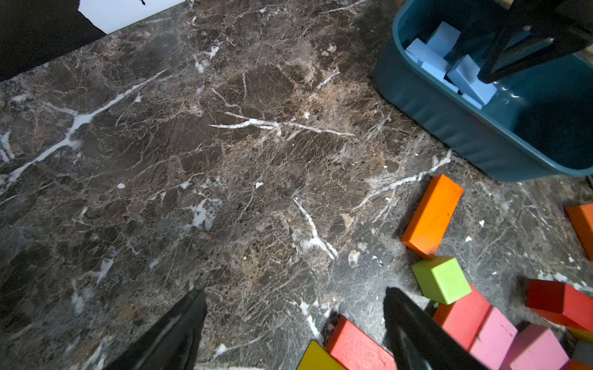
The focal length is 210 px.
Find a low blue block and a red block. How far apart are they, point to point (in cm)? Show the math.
Low blue block: pixel (445, 35), depth: about 27.5 cm
Red block: pixel (353, 348), depth: about 17.8 cm
Offset in the image plane: about 35.0 cm
Depth offset = 27.5 - 17.8 = 9.7 cm
Distance = sqrt(offset in the image plane^2 + depth offset^2) = sqrt(35.0^2 + 9.7^2) = 36.3 cm
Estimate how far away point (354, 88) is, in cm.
27.4
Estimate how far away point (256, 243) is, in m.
0.206
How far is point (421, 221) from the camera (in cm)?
21.7
